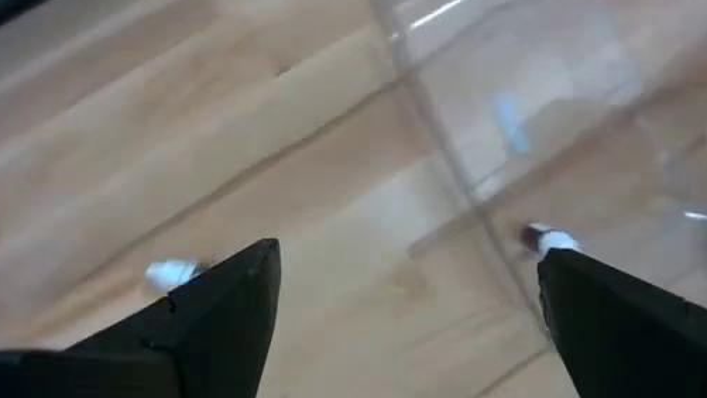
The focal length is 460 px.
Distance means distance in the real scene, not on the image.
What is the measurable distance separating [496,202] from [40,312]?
0.926ft

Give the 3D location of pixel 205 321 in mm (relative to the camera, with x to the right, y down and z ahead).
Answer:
(-22, 18, 68)

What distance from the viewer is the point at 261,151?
0.891 feet

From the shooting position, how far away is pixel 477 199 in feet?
0.95

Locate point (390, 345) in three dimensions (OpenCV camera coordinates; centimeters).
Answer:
(2.4, 9.5, 30.1)

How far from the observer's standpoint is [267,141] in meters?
0.27

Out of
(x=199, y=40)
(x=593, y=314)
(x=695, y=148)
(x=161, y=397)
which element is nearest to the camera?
(x=161, y=397)

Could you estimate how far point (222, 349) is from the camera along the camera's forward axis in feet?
0.24

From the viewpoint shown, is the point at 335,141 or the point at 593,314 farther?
the point at 335,141

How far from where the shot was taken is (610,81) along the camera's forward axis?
28.7 cm

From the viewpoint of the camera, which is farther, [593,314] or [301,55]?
[301,55]

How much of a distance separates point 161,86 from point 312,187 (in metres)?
0.10

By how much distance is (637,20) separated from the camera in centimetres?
28.3

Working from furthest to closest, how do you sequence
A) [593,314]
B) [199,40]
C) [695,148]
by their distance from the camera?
1. [695,148]
2. [199,40]
3. [593,314]

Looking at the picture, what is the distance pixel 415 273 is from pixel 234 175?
0.13m

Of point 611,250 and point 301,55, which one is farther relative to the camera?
point 611,250

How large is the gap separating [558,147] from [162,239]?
0.828ft

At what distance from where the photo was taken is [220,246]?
0.28 meters

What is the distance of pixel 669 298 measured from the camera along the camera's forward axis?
0.248 feet

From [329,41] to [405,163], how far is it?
0.281ft

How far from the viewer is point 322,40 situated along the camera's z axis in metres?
0.27

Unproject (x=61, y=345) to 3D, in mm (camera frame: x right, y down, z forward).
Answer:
(-172, 86, 278)

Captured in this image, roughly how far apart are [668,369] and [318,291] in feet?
0.77
